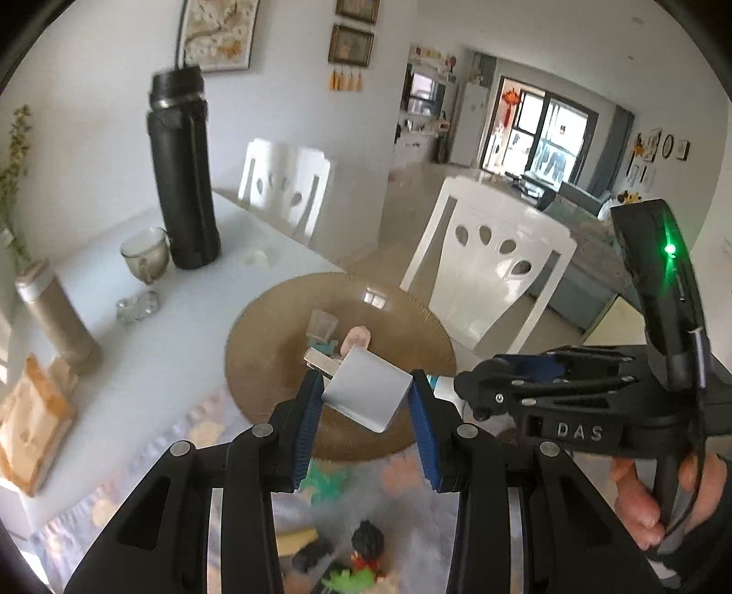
Give the pixel coordinates of the round brown tray.
Answer: column 270, row 347
Say the depth of the tall black flask.
Answer: 36.0 centimetres
Is pixel column 246, row 462 nearer to the camera than pixel column 265, row 176, or the other way round?
Answer: pixel column 246, row 462
Give a pixel on a white cube-shaped charger, and its distance along the optical axis in cm.
Answer: column 366, row 393, 11.0 centimetres
